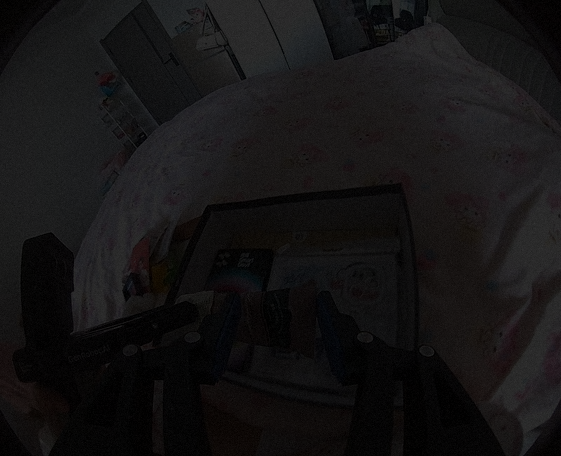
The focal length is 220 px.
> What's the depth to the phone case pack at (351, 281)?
0.253 metres
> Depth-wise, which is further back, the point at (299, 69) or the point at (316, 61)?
the point at (316, 61)
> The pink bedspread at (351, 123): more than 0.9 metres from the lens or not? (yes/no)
no
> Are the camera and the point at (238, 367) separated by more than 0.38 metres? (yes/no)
no
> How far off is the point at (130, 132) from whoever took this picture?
1.859 metres
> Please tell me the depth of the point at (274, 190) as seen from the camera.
0.437 metres
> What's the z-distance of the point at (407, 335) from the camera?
0.172 metres
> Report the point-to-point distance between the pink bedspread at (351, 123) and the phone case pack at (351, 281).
0.434 metres
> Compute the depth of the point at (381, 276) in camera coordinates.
0.240 metres
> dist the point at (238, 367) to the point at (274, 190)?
0.333 metres
